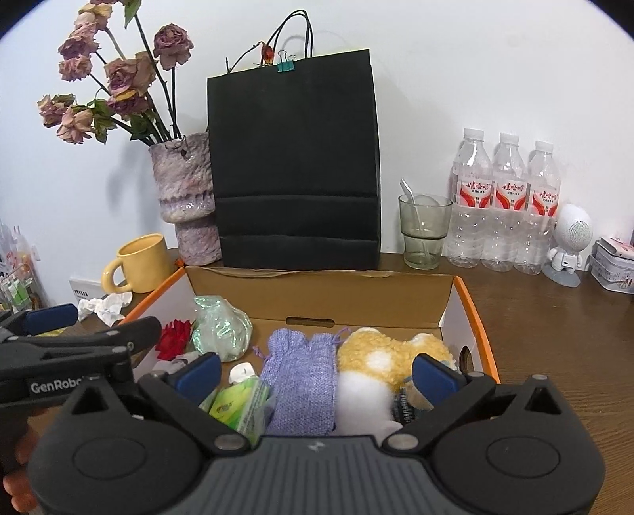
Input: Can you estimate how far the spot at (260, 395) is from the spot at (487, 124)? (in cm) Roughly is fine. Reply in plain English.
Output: Measured in 3D, the distance from the spot at (487, 124) to the spot at (260, 395) is 50 cm.
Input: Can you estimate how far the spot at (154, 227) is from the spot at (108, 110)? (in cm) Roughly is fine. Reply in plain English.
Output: Measured in 3D, the distance from the spot at (108, 110) to the spot at (154, 227) is 34 cm.
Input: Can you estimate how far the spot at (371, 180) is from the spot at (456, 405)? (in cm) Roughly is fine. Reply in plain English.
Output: Measured in 3D, the distance from the spot at (456, 405) to the spot at (371, 180) is 34 cm.
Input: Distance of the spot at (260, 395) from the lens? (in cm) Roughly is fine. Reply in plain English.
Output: The camera is separated from the spot at (260, 395) by 22 cm.
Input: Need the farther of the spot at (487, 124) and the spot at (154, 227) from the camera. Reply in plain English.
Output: Comparing the spot at (154, 227) and the spot at (487, 124), the more distant object is the spot at (154, 227).
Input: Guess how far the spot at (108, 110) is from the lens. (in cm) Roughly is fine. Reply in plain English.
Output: The spot at (108, 110) lies at roughly 37 cm from the camera.
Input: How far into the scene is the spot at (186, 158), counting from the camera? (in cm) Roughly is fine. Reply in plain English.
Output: The spot at (186, 158) appears at a camera distance of 42 cm.
